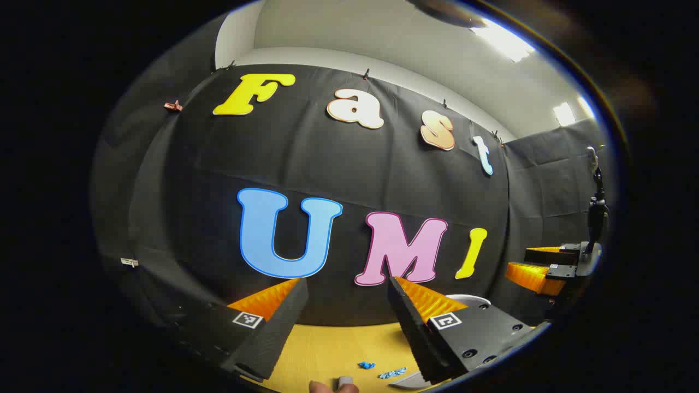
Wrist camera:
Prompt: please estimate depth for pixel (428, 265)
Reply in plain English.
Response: Seen from the camera, pixel (428, 265) lies at a depth of 23.3 in.

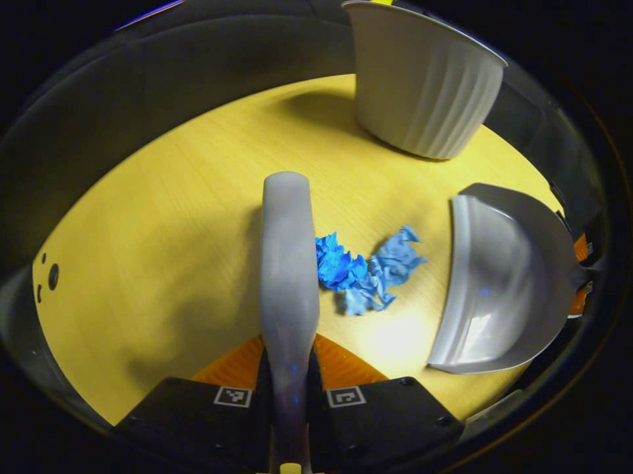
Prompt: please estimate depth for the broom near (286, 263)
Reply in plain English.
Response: Seen from the camera, the broom near (286, 263) lies at a depth of 4.5 in.

